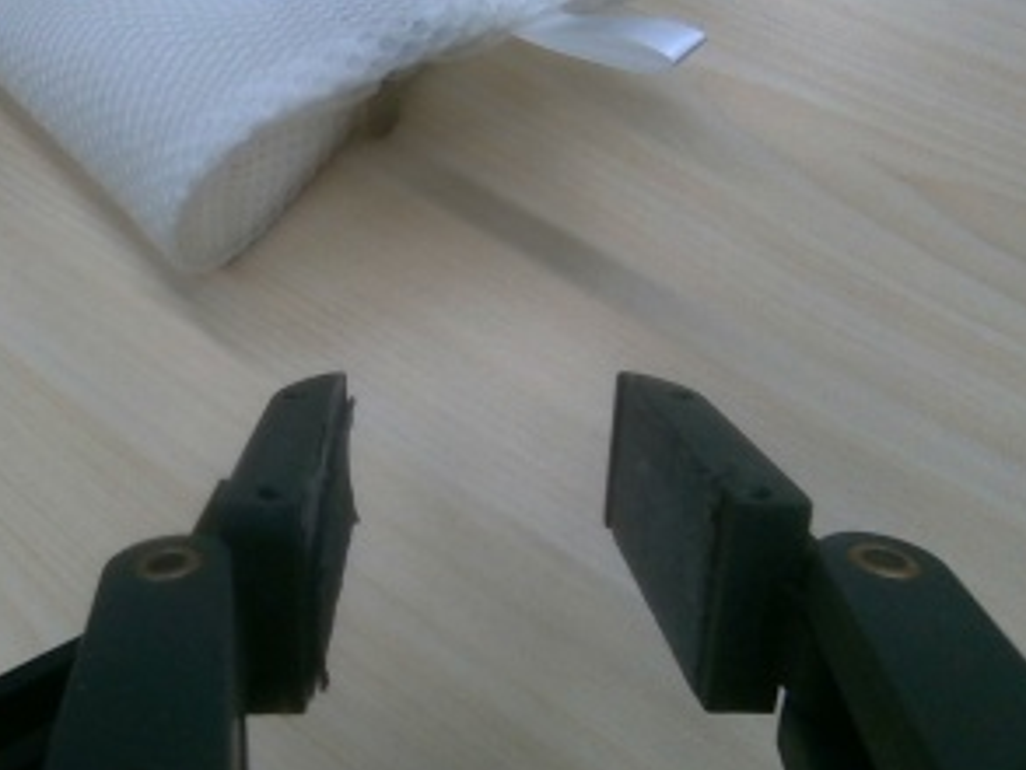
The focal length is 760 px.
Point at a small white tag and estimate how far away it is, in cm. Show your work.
Position in the image: (618, 36)
Opposite edges: (516, 32), (690, 49)
Apparent size = √((690 − 516)² + (49 − 32)²) = 175 px
Physical size ≈ 4.1 cm
Depth = focal length × physical size / apparent size = 760 × 4.1 / 175 = 17.8 cm
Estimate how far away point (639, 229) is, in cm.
17.2
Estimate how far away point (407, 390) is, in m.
0.164
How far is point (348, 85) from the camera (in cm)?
18.0
